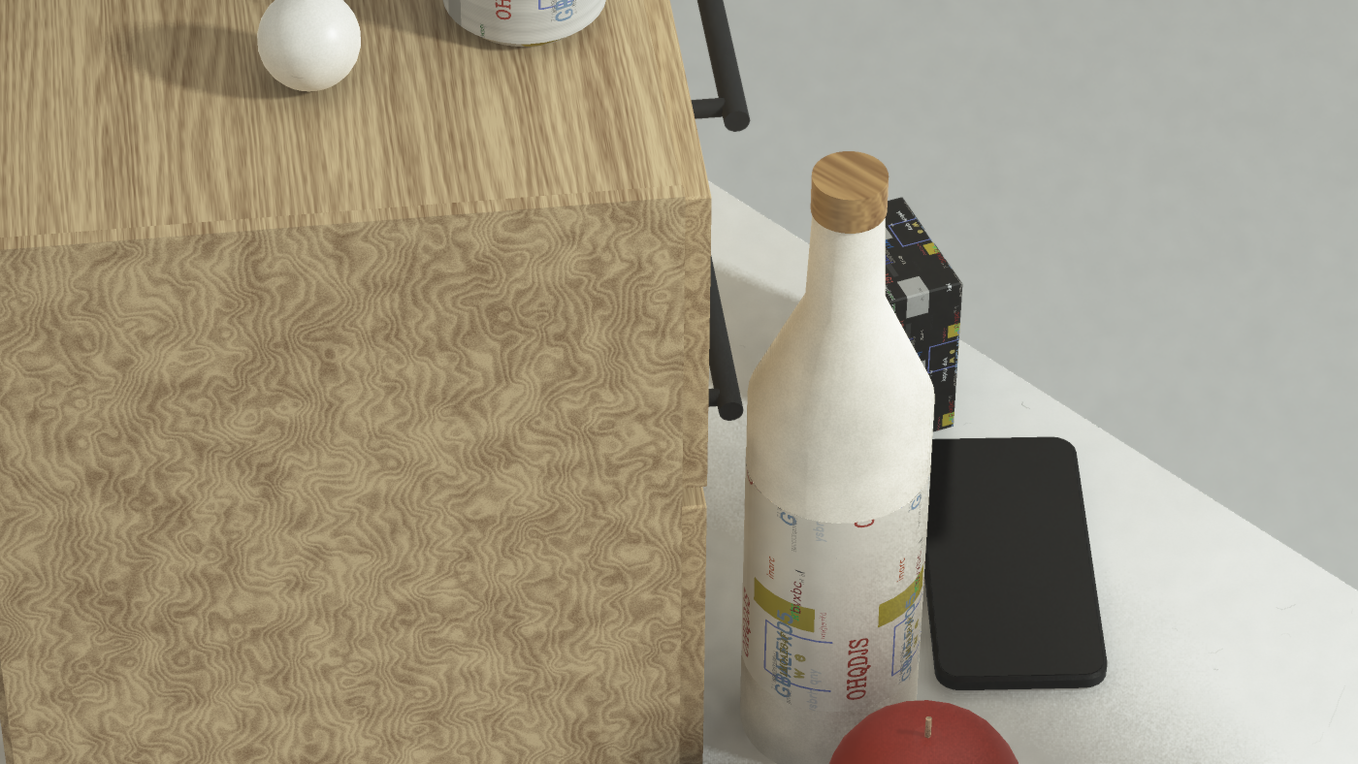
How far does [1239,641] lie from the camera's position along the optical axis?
201.8 centimetres

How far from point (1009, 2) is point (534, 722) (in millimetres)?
1630

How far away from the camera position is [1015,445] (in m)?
2.099

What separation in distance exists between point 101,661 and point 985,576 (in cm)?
41.5

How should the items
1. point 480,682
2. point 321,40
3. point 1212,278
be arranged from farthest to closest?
1. point 1212,278
2. point 480,682
3. point 321,40

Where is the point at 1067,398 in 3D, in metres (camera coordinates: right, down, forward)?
(0.264, 0.012, 3.117)

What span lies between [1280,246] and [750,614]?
4.547 feet

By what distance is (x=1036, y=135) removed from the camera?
3.328 meters

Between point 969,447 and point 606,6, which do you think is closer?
point 606,6

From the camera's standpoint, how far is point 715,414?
212.5cm

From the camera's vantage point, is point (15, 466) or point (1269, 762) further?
point (1269, 762)

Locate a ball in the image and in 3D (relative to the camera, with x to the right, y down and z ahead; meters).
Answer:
(308, 43), at (-0.141, -0.129, 1.741)

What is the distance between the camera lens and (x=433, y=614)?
1853 millimetres

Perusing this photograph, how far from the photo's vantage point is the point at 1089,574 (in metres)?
2.036

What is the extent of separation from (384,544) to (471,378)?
0.303ft

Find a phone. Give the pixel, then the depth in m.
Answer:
[1011, 567], 2.039 m

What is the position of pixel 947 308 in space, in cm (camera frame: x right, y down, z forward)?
(12.1, -3.3, 206.7)

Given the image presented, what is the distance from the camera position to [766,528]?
1876mm

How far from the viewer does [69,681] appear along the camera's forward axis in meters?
1.852
